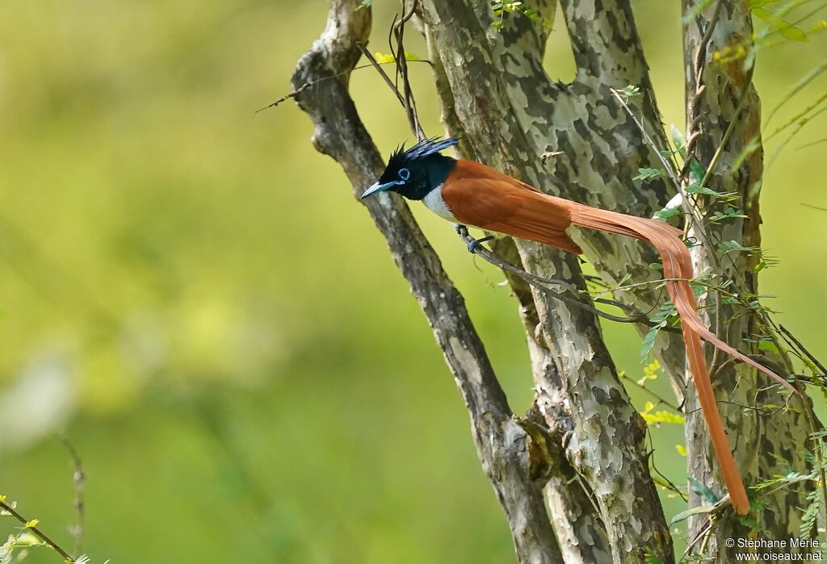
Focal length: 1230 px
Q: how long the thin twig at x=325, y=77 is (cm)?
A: ~12.4 cm.
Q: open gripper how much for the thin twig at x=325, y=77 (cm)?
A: ~0.2 cm.
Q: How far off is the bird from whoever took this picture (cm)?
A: ~68.6 cm.
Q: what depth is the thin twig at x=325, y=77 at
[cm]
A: ~83.4 cm.
